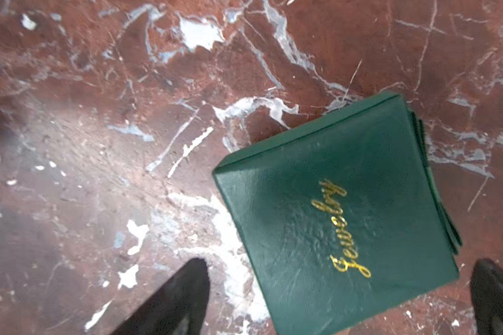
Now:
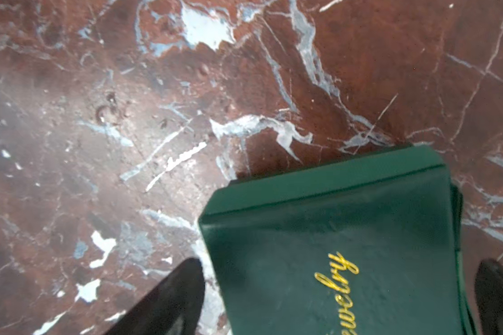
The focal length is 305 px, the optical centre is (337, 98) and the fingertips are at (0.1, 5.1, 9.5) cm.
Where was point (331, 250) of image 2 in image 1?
[320, 178]
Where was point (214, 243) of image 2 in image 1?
[228, 190]
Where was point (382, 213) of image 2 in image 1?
[357, 139]
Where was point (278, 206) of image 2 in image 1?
[273, 150]
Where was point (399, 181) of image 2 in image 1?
[365, 113]
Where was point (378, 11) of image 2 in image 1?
out of view
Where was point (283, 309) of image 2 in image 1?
[291, 237]
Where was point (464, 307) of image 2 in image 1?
[443, 216]
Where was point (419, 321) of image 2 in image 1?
[406, 231]
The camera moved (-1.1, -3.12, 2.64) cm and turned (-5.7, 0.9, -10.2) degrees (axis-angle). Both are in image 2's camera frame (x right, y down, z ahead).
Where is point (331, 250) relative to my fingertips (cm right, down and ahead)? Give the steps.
Same point in image 1: (320, 178)
Lens distortion: small
With the camera's turn undone = (320, 178) rotated by (5.7, -0.9, 10.2) degrees = (305, 142)
Parallax in y = 142 - 250 = -108 px
Pixels from centre = 142 - 98 = 44 px
Depth = (focal length · move down - pixels from centre · move ahead) / parallax = (305 · (-3.12) - 44 · 2.64) / (-108) = (-951.6 - 116.16) / (-108) = -1067.76 / (-108) = 9.9 cm
Right of the camera ≈ -0.2 cm
Down from the camera ≈ 4.6 cm
From the fingertips = (right, down, depth) - fingertips = (-0.2, 4.6, 9.9) - (0.1, 5.1, 9.5) = (-0.3, -0.5, 0.4) cm
Between the fingers? maybe
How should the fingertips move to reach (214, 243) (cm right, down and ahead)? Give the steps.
Same point in image 1: (228, 190)
Lens distortion: small
With the camera's turn undone = (228, 190) rotated by (5.7, -0.9, 10.2) degrees = (213, 138)
Parallax in y = 138 - 243 = -105 px
Pixels from centre = 138 - 98 = 40 px
Depth = (focal length · move down - pixels from centre · move ahead) / parallax = (305 · (-3.12) - 40 · 2.64) / (-105) = (-951.6 - 105.6) / (-105) = -1057.2 / (-105) = 10.1 cm
Right of the camera ≈ -4.1 cm
Down from the camera ≈ 4.5 cm
From the fingertips = (right, down, depth) - fingertips = (-4.1, 4.5, 10.1) - (0.1, 5.1, 9.5) = (-4.2, -0.6, 0.6) cm
Between the fingers? maybe
